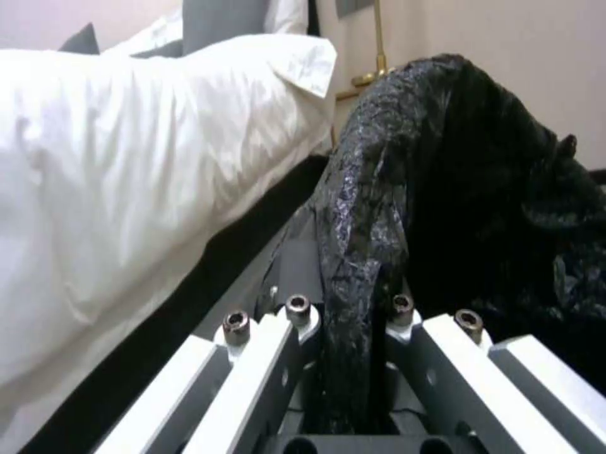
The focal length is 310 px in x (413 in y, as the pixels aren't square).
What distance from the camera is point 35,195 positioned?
29.8 cm

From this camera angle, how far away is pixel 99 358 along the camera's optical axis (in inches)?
14.14

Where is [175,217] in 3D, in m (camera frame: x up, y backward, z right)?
(0.014, -0.442, -0.186)

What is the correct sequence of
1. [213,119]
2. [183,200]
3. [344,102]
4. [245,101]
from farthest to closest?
[344,102]
[245,101]
[213,119]
[183,200]

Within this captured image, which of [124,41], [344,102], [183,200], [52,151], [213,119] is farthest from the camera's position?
[124,41]

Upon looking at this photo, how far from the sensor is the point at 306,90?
86.9 centimetres

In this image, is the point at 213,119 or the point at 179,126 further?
the point at 213,119

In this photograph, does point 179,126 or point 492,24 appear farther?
point 492,24

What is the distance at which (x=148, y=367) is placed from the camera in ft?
1.50

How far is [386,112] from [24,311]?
337mm

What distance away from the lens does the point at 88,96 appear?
0.37 m

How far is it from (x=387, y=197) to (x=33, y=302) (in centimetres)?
33.6

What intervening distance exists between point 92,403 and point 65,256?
0.494 feet

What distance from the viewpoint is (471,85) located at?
6.14 inches

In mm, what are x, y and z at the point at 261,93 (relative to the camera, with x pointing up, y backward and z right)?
(249, -748, -105)

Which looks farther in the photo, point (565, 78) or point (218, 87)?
point (565, 78)

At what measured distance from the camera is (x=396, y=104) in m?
0.14

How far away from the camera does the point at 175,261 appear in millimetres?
460

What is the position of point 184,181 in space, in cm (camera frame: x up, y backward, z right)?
(5.5, -46.6, -18.2)

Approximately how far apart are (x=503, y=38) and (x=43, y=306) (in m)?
1.44

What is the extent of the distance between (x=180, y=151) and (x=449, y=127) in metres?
0.41

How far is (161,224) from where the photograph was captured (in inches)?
16.61

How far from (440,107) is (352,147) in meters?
0.05
